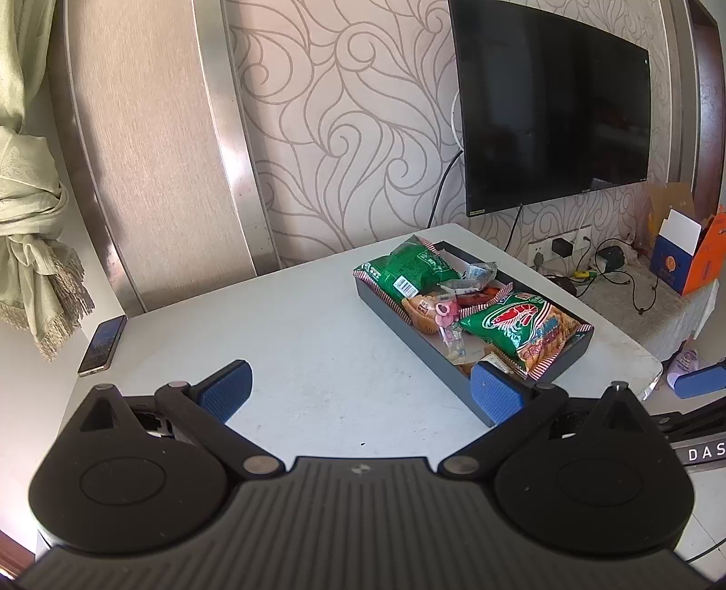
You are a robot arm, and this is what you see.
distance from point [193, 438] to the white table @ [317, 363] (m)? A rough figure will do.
Around 0.38 metres
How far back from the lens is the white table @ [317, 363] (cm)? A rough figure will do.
Around 44 centimetres
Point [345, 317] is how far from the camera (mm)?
Around 522 millimetres
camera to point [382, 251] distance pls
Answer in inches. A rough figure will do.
Around 28 inches
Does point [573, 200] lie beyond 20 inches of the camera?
Yes
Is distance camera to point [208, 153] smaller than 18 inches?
No
